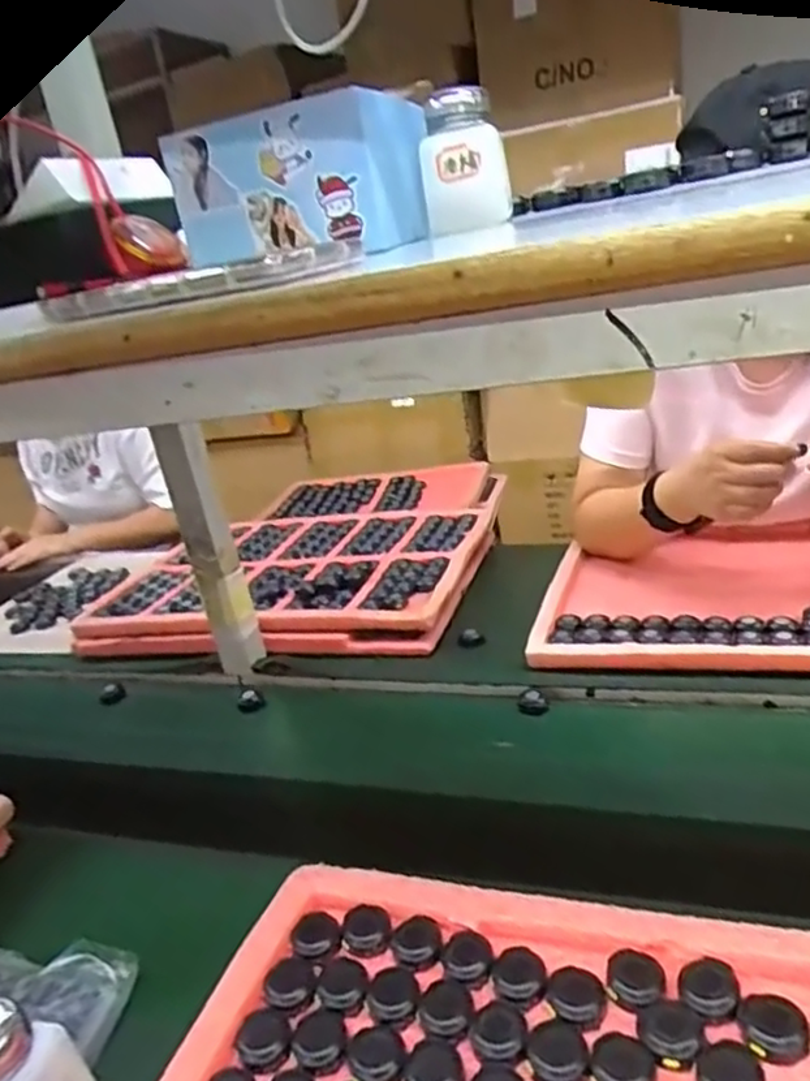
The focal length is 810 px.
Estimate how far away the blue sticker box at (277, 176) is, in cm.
48.3
